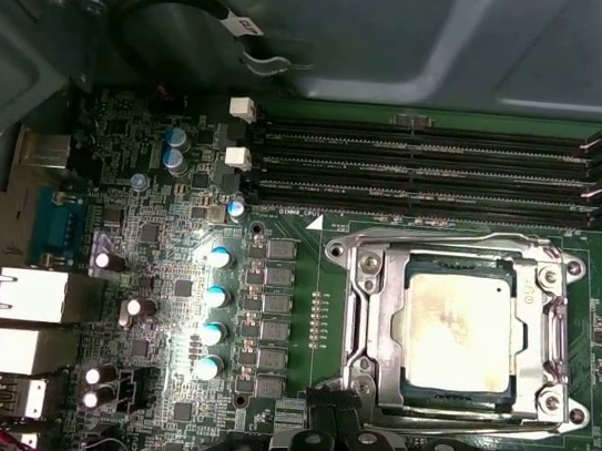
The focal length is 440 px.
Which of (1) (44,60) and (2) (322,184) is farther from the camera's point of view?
(2) (322,184)

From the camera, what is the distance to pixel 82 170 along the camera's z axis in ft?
0.545

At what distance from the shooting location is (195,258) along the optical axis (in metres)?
0.172

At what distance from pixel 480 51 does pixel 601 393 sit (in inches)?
5.27

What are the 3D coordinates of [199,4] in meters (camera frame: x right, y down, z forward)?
(-0.031, -0.066, 0.134)

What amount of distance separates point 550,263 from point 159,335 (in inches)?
6.02

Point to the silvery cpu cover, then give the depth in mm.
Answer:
[378,325], 161 mm

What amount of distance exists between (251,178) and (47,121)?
80 millimetres

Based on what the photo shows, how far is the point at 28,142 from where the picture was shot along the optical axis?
0.510 feet

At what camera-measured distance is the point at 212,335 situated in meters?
0.159

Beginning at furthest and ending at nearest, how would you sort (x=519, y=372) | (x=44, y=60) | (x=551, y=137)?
1. (x=551, y=137)
2. (x=519, y=372)
3. (x=44, y=60)

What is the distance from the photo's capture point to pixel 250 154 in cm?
16.6

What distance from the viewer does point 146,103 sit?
18.6 cm

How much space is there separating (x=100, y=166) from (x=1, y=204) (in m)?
0.042

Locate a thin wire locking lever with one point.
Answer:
[466,238]

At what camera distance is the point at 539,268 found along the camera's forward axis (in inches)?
6.50

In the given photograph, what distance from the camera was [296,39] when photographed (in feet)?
0.507

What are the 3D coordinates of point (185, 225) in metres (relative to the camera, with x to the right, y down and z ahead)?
(-0.046, 0.000, 0.175)

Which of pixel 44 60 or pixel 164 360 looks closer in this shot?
pixel 44 60
